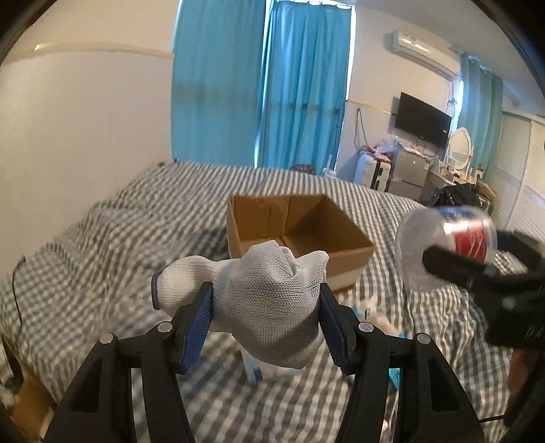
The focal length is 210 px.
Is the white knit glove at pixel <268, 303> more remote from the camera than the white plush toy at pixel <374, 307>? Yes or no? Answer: no
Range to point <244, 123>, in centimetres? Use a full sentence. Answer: Point <244, 123> has a depth from the camera of 163.7 cm.
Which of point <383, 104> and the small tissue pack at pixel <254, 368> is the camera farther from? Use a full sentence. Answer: Of point <383, 104> and the small tissue pack at pixel <254, 368>, the one farther from the camera is point <383, 104>.
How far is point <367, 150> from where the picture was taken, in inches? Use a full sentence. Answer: From where the picture was taken, point <367, 150> is about 69.3 in away.
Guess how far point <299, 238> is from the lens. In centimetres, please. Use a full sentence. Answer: The camera is separated from point <299, 238> by 45.3 cm.
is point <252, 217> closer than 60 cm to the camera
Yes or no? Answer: yes
